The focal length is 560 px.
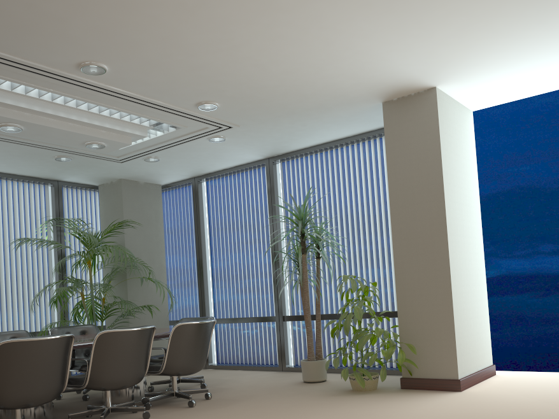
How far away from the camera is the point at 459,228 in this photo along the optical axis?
19.3 feet

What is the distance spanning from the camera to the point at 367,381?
566 cm

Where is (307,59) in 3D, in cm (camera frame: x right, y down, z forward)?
(24, -127, 497)

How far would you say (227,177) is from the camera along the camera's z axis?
29.0 ft

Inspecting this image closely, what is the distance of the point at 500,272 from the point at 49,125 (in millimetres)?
28323

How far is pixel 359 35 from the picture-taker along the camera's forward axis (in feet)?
15.1

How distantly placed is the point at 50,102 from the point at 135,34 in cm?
169

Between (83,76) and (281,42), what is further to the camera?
(83,76)

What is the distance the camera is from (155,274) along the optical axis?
9.03 meters

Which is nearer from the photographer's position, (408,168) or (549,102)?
(408,168)

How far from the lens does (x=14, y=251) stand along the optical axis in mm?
8112

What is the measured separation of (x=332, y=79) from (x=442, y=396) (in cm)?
316

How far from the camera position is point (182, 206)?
9.42 m

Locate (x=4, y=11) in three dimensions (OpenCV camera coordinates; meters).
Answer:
(-1.82, -1.30, 3.93)

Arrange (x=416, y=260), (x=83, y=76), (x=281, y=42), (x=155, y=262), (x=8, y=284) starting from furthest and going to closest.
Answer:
(x=155, y=262), (x=8, y=284), (x=416, y=260), (x=83, y=76), (x=281, y=42)

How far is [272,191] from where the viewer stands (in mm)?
8066

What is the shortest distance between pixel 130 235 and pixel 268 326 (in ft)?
8.58

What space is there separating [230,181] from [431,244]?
3950mm

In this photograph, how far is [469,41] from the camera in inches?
190

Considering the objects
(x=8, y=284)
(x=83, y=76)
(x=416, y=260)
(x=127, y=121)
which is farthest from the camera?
(x=8, y=284)

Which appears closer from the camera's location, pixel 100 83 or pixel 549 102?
pixel 100 83

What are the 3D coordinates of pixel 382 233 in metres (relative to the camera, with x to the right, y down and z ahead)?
(1.31, 0.30, 7.11)

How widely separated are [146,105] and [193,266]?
390 centimetres
